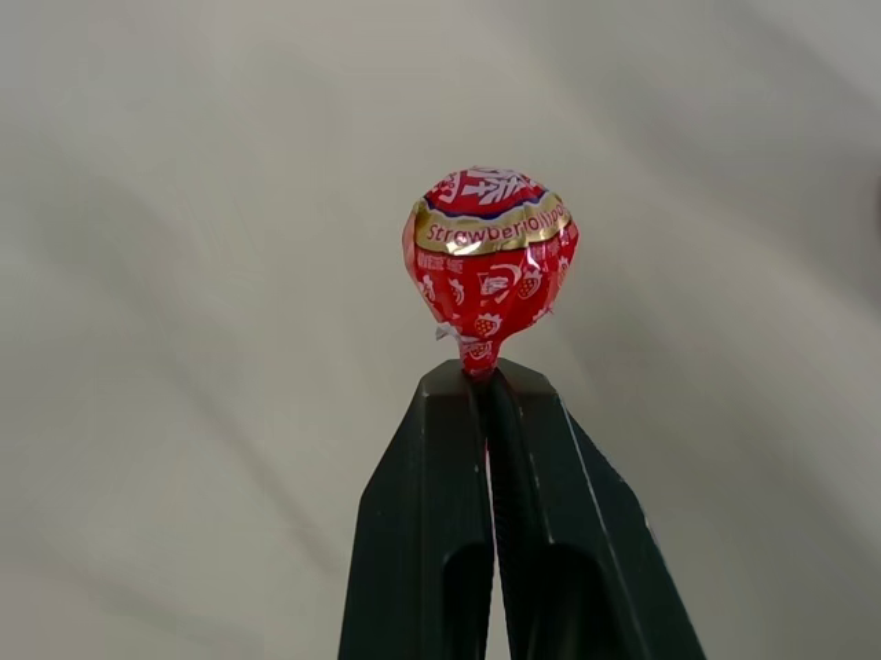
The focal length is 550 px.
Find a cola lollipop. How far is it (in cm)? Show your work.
Location: (490, 239)
Edges: (420, 198), (542, 313)
Size in pixels = √((542 - 420)² + (313 - 198)²) = 168 px
True size ≈ 2.7 cm
Distance from the camera = focal length · true size / size in pixels = 550 · 2.7 / 168 = 8.8 cm
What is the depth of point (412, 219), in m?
0.089
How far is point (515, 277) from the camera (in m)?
0.081
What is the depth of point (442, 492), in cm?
6.4
